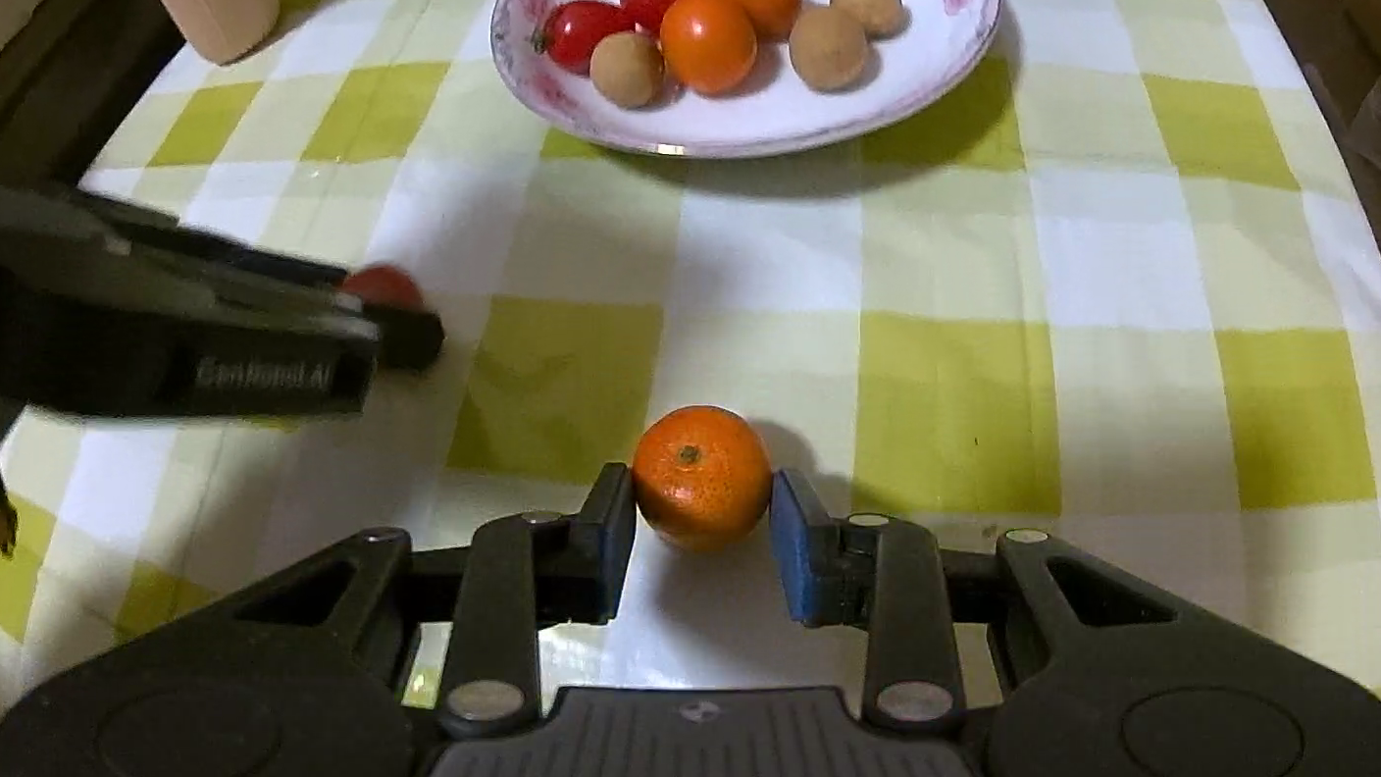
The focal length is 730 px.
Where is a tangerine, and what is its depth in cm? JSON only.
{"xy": [702, 489], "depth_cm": 13.6}
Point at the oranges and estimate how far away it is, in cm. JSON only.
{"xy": [707, 41], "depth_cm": 22.6}
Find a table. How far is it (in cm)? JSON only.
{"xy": [1036, 261], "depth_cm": 20.4}
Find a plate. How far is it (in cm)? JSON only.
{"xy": [971, 26], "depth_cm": 21.8}
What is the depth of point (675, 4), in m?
0.232
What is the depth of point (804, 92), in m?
0.241
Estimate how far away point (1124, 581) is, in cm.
7.4
